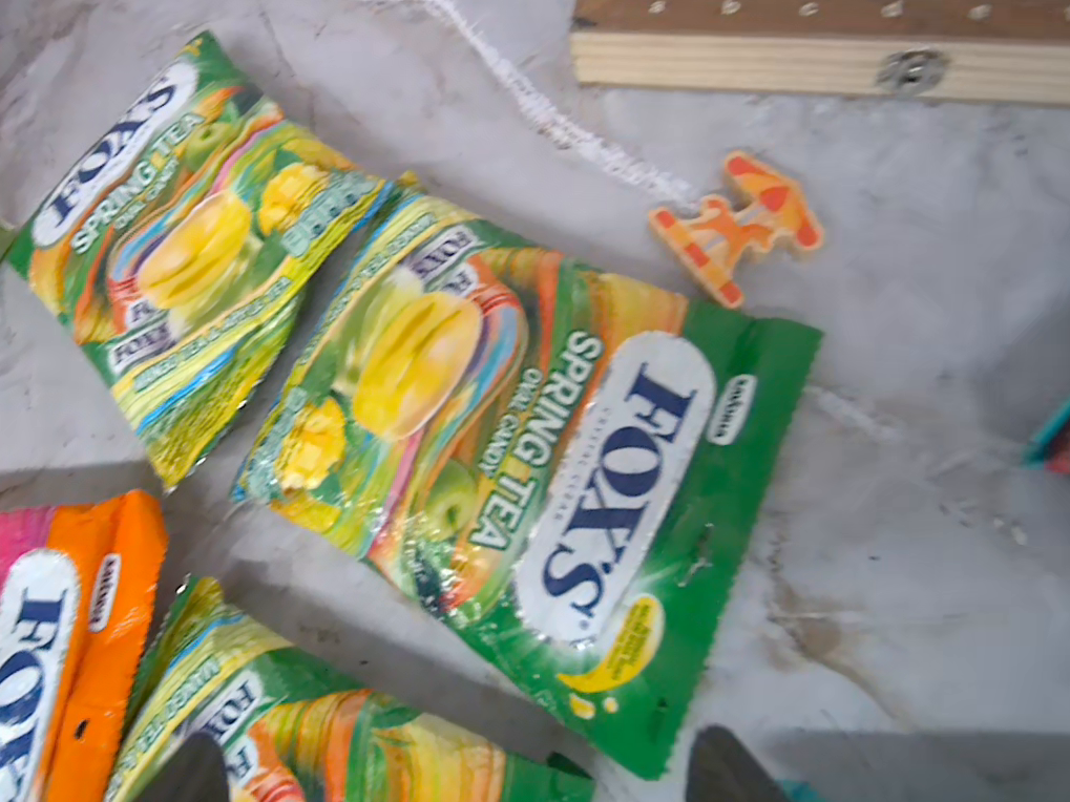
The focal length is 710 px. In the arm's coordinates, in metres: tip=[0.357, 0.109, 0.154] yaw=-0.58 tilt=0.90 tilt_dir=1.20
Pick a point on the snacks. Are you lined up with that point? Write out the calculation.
Snacks: pixel (554, 481)
Where the gripper would land if lowered straight down: (555, 723)
Gap right in the picture: about 0.006 m
Gap up in the picture: about 0.064 m
Picture right, in the arm's axes = (cos(yaw), sin(yaw)) = (cos(-0.58), sin(-0.58)) = (0.836, -0.548)
Picture up, in the arm's axes = (-sin(yaw), cos(yaw)) = (0.548, 0.836)
Move = gap right * picture right + gap up * picture up = 0.006 * (0.836, -0.548) + 0.064 * (0.548, 0.836) = (0.040, 0.050) m
Target = tip + move = (0.357, 0.109) + (0.040, 0.050) = (0.397, 0.159) m
Length of the move = sqrt(0.040^2 + 0.050^2) = 0.064 m
Lined up (within 0.02 m)? 0.064 >= 0.02, so no
